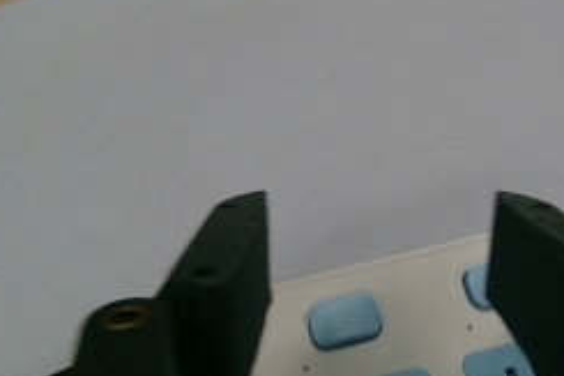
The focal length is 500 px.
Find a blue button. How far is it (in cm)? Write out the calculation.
Pixel: (346, 317)
Opposite edges: (312, 329), (379, 312)
Size in pixels = √((379 − 312)² + (329 − 312)²) = 69 px
Actual size ≈ 1.8 cm
Distance from the camera = focal length × actual size ÷ size in pixels = 500 × 1.8 ÷ 69 = 13.0 cm
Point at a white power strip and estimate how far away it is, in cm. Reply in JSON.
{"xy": [438, 331], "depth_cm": 12.5}
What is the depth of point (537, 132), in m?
0.190
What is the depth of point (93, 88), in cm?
22.1
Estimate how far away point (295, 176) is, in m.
0.189
